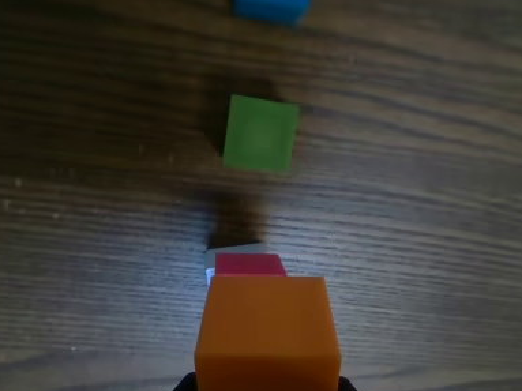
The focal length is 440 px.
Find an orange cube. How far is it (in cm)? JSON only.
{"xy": [267, 348], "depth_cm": 8.0}
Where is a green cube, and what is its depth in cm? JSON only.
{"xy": [262, 120], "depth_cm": 16.3}
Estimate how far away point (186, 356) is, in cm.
21.4
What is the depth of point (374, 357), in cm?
22.6
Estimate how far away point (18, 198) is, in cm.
18.6
